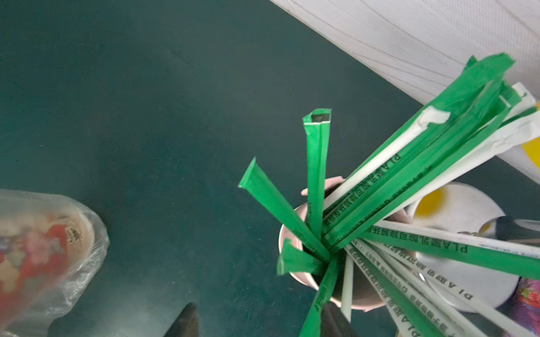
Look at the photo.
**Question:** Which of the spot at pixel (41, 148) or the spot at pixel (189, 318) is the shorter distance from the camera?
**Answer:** spot at pixel (189, 318)

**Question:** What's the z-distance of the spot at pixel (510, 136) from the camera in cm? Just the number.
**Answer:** 15.3

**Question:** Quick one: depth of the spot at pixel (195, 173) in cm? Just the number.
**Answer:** 31.8

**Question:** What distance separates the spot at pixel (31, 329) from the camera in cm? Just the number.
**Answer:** 24.1

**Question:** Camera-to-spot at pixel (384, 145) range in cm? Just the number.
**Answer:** 18.1

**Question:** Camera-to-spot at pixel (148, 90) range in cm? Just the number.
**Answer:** 34.0

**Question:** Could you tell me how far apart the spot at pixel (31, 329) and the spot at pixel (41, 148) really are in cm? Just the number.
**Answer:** 19.5

